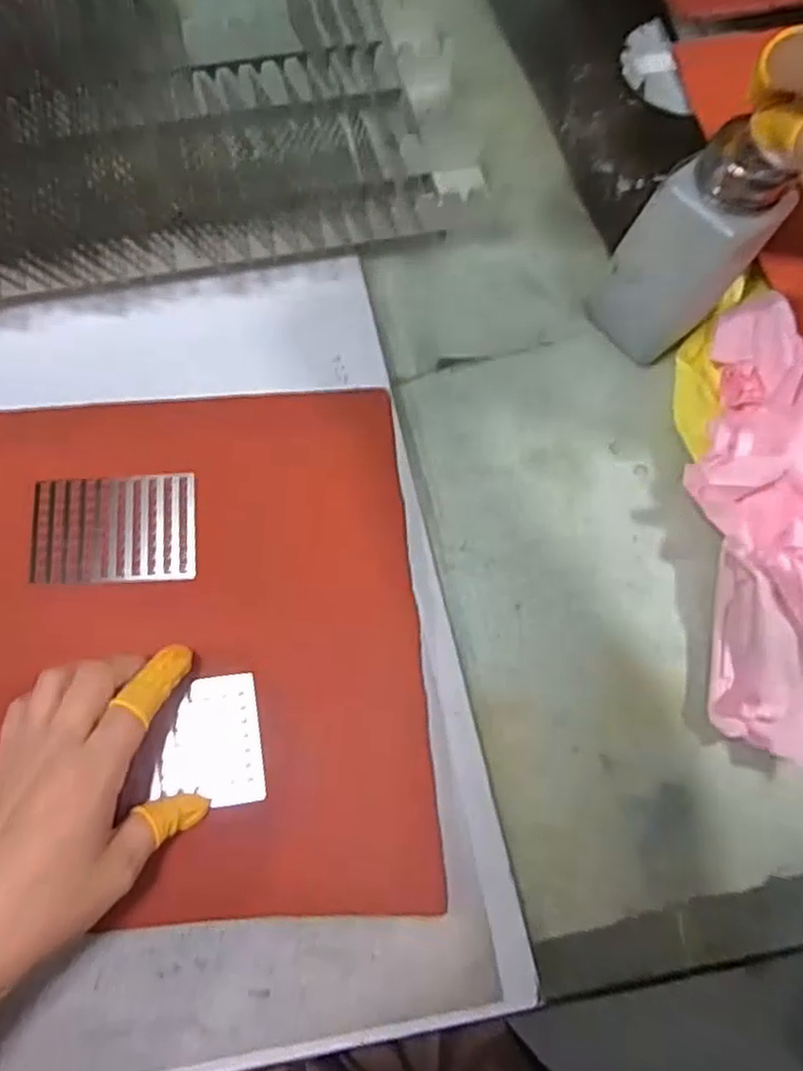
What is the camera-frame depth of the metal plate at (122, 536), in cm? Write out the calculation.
Edges: (31, 533), (196, 527)
Actual span parallel to the image plane ~ 8.6 cm
Span in the image = sqrt((196 - 31)**2 + (533 - 527)**2) = 165 px
Focal length ~ 740 px
Distance = focal length * actual span / span in the image = 740 * 8.6 / 165 = 38.6 cm
